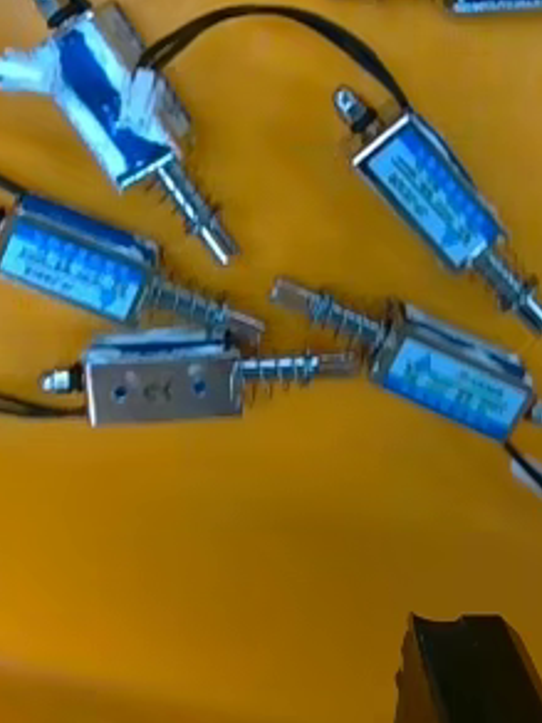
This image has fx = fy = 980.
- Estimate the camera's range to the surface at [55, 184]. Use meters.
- ~0.18 m.
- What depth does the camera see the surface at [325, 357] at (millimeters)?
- ~194 mm.
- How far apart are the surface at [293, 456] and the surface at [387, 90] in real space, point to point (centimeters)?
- ~8 cm.
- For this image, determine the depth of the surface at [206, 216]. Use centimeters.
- ~18 cm.
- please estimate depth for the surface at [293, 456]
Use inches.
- ~8 in.
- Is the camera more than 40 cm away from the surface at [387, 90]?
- No.
